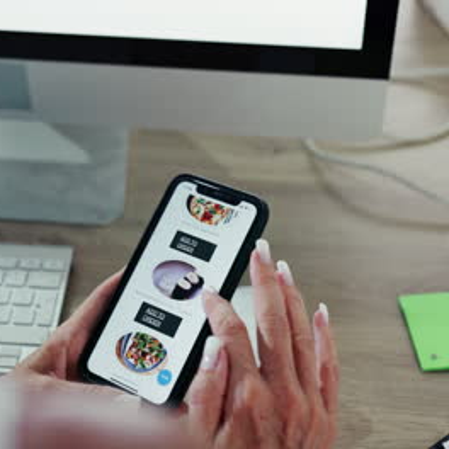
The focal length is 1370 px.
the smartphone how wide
roughly 6.9 centimeters
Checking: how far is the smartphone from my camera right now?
roughly 88.6 centimeters
